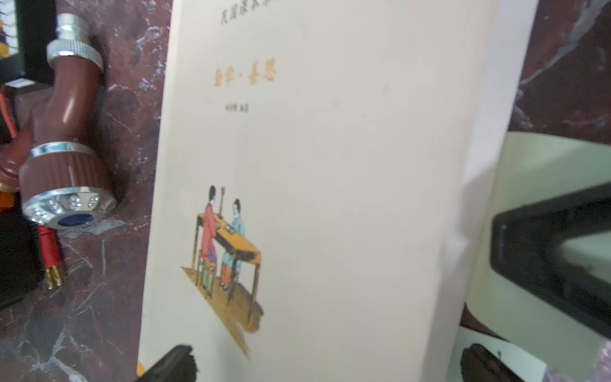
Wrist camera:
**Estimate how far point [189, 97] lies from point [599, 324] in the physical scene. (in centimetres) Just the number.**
17.6

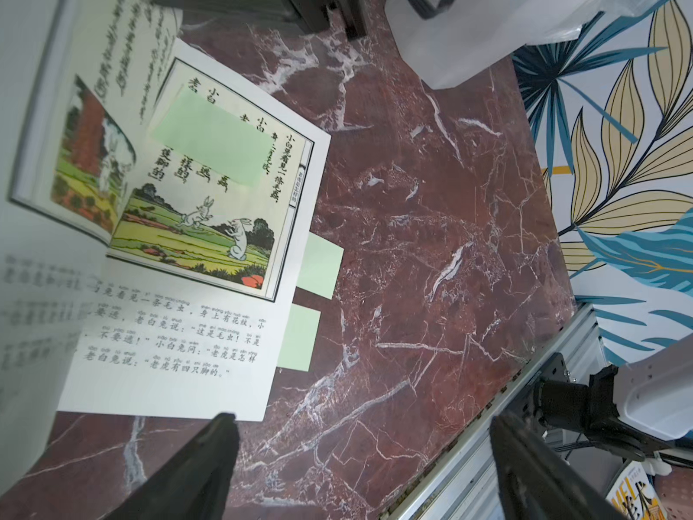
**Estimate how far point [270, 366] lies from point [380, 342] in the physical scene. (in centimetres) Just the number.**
11.8

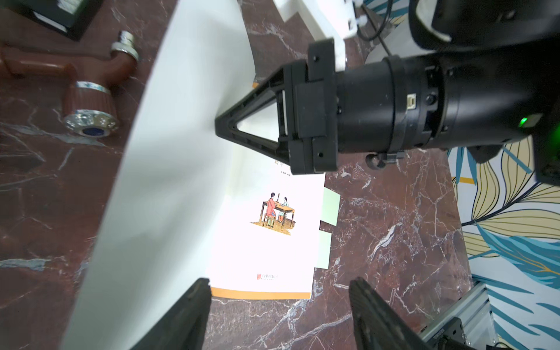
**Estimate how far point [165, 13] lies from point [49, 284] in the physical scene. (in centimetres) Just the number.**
29.1

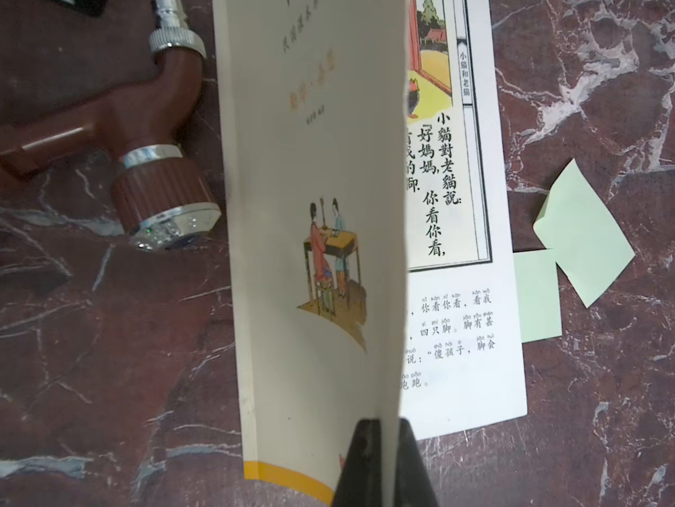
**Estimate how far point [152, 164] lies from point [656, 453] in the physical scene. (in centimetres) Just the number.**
33.7

